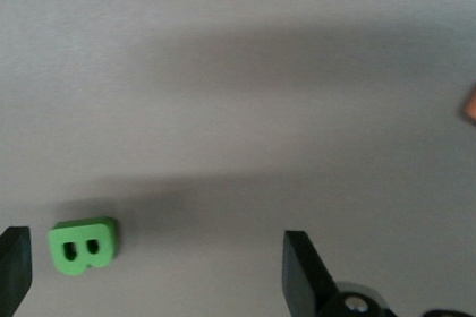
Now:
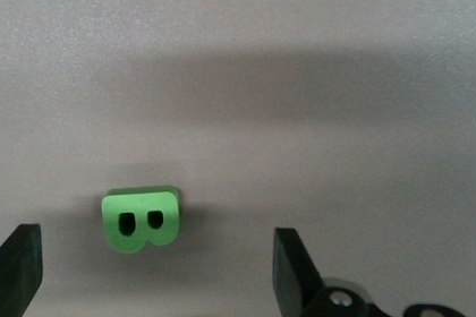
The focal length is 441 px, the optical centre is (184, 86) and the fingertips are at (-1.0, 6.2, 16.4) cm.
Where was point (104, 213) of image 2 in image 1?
[52, 242]
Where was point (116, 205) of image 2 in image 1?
[60, 236]
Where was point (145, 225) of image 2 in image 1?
[85, 251]
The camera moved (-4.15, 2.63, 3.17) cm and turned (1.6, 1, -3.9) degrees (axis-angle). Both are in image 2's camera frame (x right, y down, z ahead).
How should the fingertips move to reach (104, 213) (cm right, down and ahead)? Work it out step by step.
Same point in image 1: (52, 242)
Lens distortion: small
With the camera's turn undone = (52, 242) rotated by (-1.6, -1, 3.9) degrees = (31, 247)
Parallax in x = 31 - 104 = -73 px
Pixels from centre = 31 - 184 = -153 px
Depth = (focal length * move right - pixels from centre * move ahead) / parallax = (441 * (-4.15) - (-153) * 3.17) / (-73) = (-1830.15 - (-485.01)) / (-73) = -1345.14 / (-73) = 18.4 cm
Right of the camera = (x - centre x) * depth / focal length = (104 - 184) * 18.4 / 441 = -3.3 cm
Down from the camera = (y - centre y) * depth / focal length = (213 - 86) * 18.4 / 441 = 5.3 cm
From the fingertips = (right, down, depth) - fingertips = (-3.3, 5.3, 18.4) - (-1.0, 6.2, 16.4) = (-2.3, -0.9, 2.0) cm
Between the fingers? no
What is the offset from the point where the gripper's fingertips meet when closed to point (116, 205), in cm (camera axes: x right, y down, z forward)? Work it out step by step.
Same point in image 1: (60, 236)
Lens distortion: small
With the camera's turn undone = (60, 236) rotated by (-1.6, -1, 3.9) degrees = (40, 241)
Parallax in x = 40 - 116 = -76 px
Pixels from centre = 40 - 184 = -144 px
Depth = (focal length * move right - pixels from centre * move ahead) / parallax = (441 * (-4.15) - (-144) * 3.17) / (-76) = (-1830.15 - (-456.48)) / (-76) = -1373.67 / (-76) = 18.1 cm
Right of the camera = (x - centre x) * depth / focal length = (116 - 184) * 18.1 / 441 = -2.8 cm
Down from the camera = (y - centre y) * depth / focal length = (205 - 86) * 18.1 / 441 = 4.9 cm
From the fingertips = (right, down, depth) - fingertips = (-2.8, 4.9, 18.1) - (-1.0, 6.2, 16.4) = (-1.8, -1.3, 1.7) cm
Between the fingers? no
